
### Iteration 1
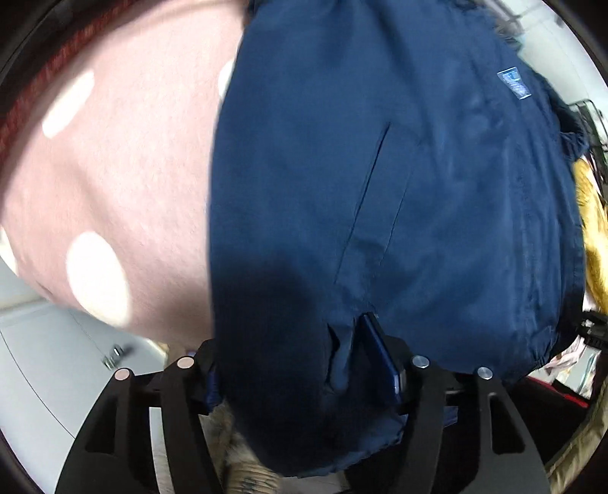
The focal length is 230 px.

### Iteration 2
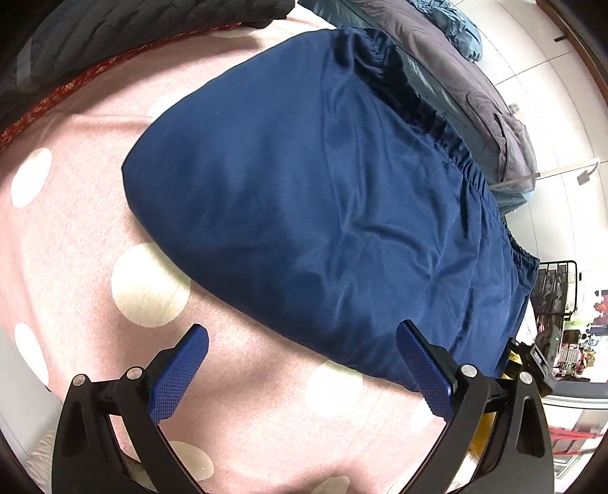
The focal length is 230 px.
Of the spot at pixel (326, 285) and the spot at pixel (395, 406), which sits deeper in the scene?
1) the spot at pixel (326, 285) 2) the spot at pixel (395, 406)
2
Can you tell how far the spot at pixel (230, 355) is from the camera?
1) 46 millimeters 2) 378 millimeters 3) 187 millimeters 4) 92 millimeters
3
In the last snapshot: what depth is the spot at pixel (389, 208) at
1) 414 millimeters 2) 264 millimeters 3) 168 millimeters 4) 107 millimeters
3
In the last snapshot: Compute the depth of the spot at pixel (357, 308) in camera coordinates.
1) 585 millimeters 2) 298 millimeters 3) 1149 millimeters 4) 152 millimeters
4
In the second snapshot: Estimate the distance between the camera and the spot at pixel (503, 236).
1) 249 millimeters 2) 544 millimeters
1
